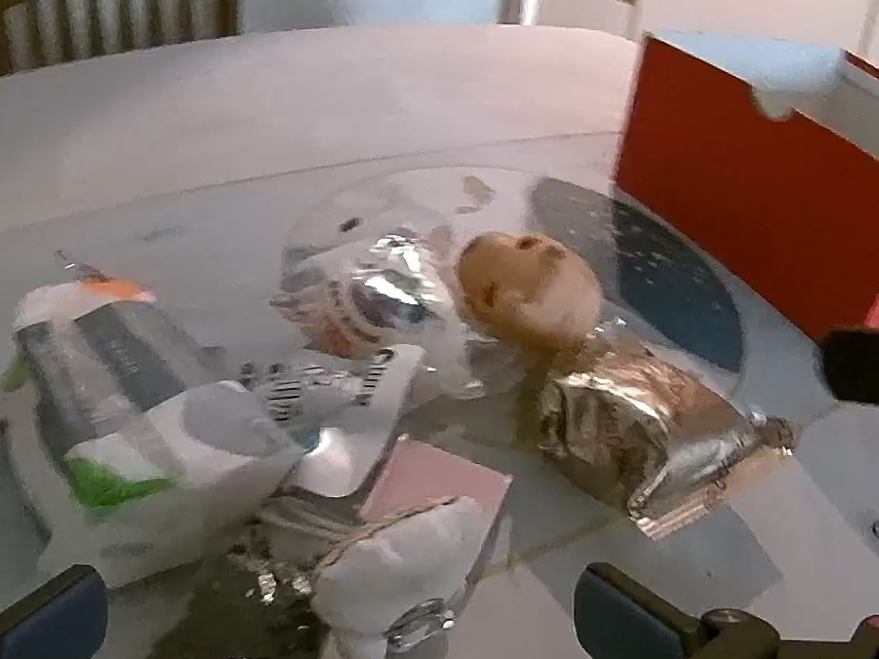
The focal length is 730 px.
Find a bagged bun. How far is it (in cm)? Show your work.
Location: (531, 294)
Edges: (498, 341), (557, 243)
Span in pixels = √((557 − 498)² + (341 − 243)²) = 114 px
Actual span ≈ 4.7 cm
Depth = focal length × actual span ÷ span in pixels = 730 × 4.7 ÷ 114 = 30.1 cm
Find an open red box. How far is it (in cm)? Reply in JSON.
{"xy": [789, 217], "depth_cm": 33.5}
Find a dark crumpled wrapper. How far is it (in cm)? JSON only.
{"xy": [235, 646], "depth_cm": 19.8}
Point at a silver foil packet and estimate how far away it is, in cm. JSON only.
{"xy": [653, 439], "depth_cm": 23.2}
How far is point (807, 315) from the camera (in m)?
0.34
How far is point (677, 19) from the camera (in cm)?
221.1
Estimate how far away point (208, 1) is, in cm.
114.2
